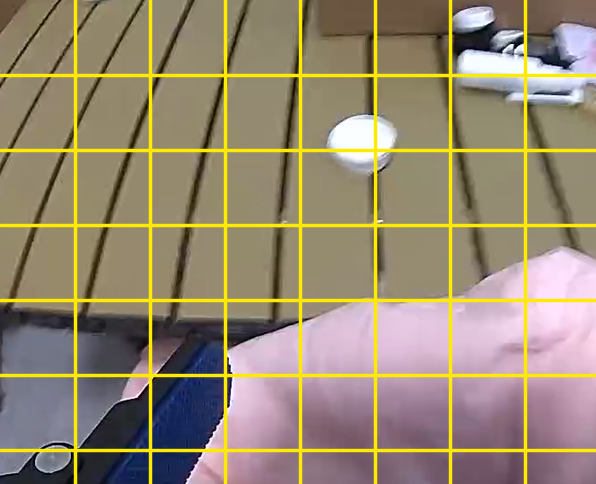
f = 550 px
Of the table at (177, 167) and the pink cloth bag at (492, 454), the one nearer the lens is the pink cloth bag.
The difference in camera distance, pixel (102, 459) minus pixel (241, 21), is -0.401 m.
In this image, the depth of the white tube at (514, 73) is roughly 0.366 m.
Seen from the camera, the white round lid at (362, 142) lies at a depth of 0.346 m.
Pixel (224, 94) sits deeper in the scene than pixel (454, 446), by 0.233 m.
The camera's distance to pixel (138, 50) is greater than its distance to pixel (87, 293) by 0.139 m.
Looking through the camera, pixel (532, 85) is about 0.367 m away.
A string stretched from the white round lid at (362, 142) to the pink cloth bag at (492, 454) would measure 0.221 m.
